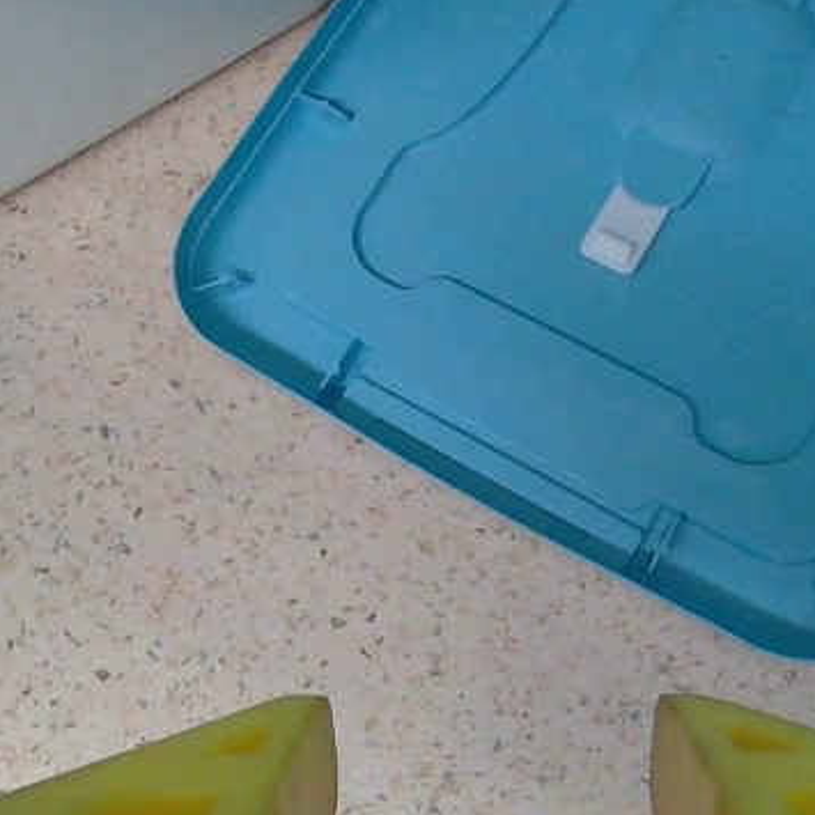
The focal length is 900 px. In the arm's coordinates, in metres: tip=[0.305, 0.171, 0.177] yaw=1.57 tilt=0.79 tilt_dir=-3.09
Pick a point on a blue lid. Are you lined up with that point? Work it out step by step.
Blue lid: at (671, 196)
Going straight down, the gripper lands at: (525, 723)
Error right in the picture ~ 0.051 m
Error up in the picture ~ 0.158 m
Picture right, in the arm's axes = (cos(yaw), sin(yaw)) = (cos(1.57), sin(1.57)) = (0.001, 1.000)
Picture up, in the arm's axes = (-sin(yaw), cos(yaw)) = (-1.000, 0.001)
Move = error right * picture right + error up * picture up = 0.051 * (0.001, 1.000) + 0.158 * (-1.000, 0.001) = (-0.158, 0.051) m
Goal = tip + move = (0.305, 0.171) + (-0.158, 0.051) = (0.147, 0.222) m
Distance to move = sqrt((-0.158)**2 + 0.051**2) = 0.166 m
Lined up (within 0.02 m)? 0.166 >= 0.02, so no
